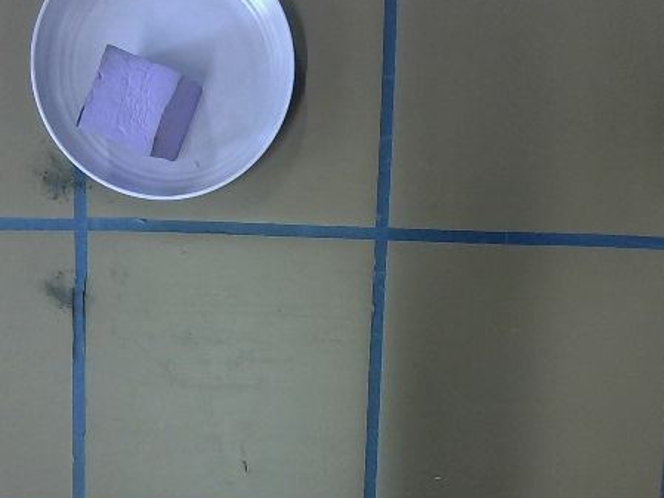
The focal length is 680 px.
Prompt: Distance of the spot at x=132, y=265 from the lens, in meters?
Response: Roughly 0.551 m from the viewpoint.

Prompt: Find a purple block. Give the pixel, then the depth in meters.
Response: x=139, y=99, 0.480 m

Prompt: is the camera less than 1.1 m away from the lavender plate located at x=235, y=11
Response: Yep.

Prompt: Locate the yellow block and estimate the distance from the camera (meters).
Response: I can't spot any yellow block.

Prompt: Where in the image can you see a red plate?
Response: The camera can't see the red plate from here.

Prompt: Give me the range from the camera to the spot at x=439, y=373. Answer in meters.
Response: 0.545 m or so.

